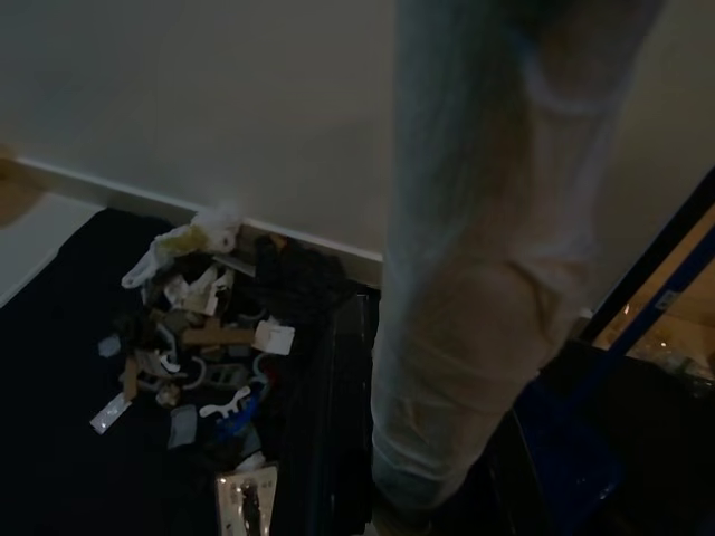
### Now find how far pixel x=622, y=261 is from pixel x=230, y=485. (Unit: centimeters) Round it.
roughly 79 centimeters

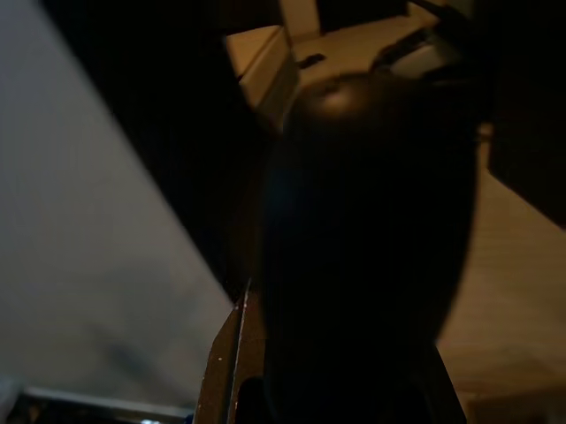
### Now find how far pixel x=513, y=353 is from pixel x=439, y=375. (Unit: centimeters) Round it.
roughly 96 centimeters

